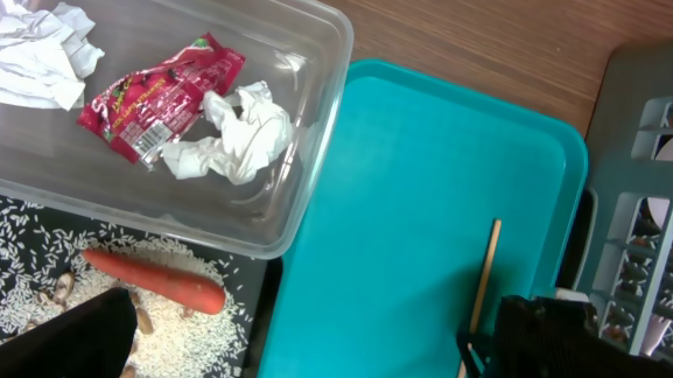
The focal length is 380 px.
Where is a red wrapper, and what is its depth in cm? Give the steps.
Position in the image: (145, 111)
Endpoints: (109, 144), (216, 42)
Apparent size = √((216 - 109)² + (144 - 42)²) = 148 px
Actual size ≈ 12.2 cm
Distance = focal length · actual size / apparent size = 380 · 12.2 / 148 = 31.3 cm
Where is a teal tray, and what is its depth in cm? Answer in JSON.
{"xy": [448, 160], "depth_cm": 39.8}
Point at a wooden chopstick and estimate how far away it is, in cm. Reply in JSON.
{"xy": [497, 222], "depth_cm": 41.1}
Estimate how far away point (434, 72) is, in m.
0.39
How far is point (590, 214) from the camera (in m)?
0.40
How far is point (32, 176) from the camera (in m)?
0.30
